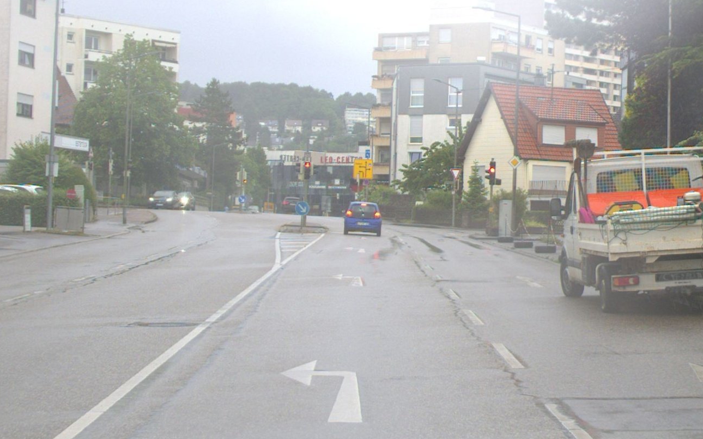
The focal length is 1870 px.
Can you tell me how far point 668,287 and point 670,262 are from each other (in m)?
0.38

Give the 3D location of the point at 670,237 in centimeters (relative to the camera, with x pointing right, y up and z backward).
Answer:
(412, -23, -2407)

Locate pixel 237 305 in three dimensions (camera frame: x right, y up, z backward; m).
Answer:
(-1.59, -1.20, -26.11)

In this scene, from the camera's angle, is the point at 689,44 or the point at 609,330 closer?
the point at 609,330

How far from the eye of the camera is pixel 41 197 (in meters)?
70.0

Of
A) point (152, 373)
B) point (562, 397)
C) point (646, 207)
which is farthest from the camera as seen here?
point (646, 207)

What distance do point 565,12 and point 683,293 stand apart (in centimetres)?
3757

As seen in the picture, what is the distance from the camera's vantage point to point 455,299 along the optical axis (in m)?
28.2

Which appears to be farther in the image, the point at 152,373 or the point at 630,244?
the point at 630,244

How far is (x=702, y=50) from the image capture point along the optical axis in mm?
43565

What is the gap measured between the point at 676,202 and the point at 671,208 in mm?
124

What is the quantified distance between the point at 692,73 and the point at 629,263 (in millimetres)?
17263

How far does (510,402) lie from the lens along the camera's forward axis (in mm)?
14375

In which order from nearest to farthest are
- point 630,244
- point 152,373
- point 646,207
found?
point 152,373 → point 630,244 → point 646,207

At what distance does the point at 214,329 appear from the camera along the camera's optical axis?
21.4 meters

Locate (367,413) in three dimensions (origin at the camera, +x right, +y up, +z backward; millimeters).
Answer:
(116, -1413, -13690)

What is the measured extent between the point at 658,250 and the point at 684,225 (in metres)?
0.45

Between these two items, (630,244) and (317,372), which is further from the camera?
(630,244)

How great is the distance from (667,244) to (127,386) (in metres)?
10.8

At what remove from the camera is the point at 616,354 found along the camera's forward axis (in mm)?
18806

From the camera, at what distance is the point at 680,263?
24555mm

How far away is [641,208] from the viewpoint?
26.1 metres

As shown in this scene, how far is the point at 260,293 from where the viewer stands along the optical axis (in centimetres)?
2899
